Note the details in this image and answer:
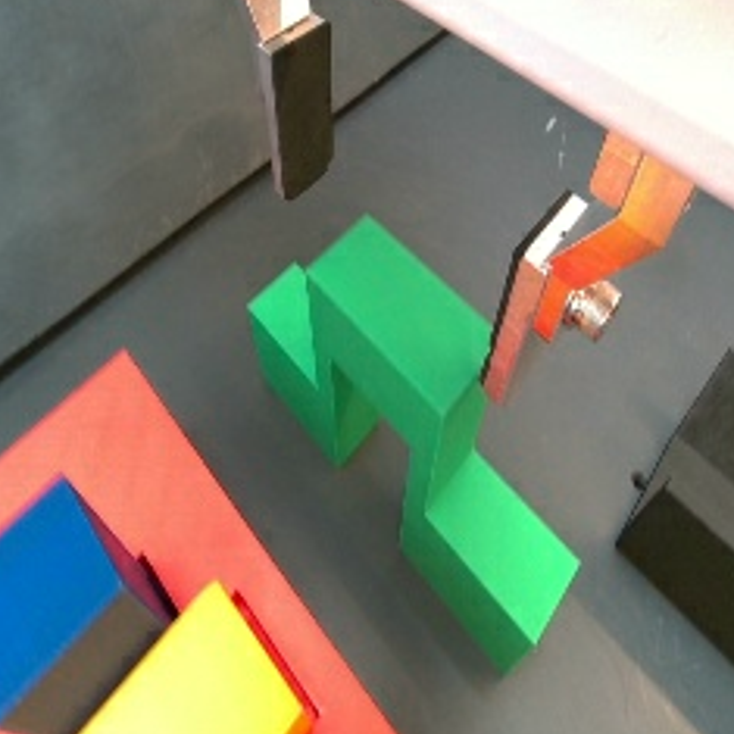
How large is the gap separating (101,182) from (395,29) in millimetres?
237

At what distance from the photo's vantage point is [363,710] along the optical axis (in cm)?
14.9

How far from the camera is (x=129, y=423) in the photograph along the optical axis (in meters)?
0.191

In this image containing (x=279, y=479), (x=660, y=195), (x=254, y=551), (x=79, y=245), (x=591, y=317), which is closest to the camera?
(x=660, y=195)

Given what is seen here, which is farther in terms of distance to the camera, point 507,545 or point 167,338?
point 167,338

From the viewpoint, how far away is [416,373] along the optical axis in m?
0.147

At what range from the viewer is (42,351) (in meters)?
0.273

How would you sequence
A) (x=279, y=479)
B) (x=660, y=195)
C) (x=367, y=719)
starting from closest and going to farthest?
(x=660, y=195)
(x=367, y=719)
(x=279, y=479)

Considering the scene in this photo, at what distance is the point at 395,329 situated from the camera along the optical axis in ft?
0.507

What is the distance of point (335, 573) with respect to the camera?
220 millimetres

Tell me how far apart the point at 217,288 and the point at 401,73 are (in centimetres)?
21.3

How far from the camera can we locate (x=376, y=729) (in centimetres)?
14.7

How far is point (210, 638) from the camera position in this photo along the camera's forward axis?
0.430ft

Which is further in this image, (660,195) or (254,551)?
(254,551)

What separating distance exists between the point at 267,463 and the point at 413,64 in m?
0.290

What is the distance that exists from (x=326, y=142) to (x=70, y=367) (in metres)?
0.186

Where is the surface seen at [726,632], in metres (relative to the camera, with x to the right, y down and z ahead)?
(0.146, 0.081, 0.199)

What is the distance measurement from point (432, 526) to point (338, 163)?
22.5 centimetres

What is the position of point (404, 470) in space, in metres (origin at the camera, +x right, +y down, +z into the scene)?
(0.019, 0.038, 0.243)

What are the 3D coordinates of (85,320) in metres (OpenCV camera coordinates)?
(-0.165, -0.021, 0.283)

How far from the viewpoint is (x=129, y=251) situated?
0.947 ft

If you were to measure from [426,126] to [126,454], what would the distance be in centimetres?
27.8

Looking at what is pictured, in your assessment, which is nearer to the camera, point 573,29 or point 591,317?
point 573,29
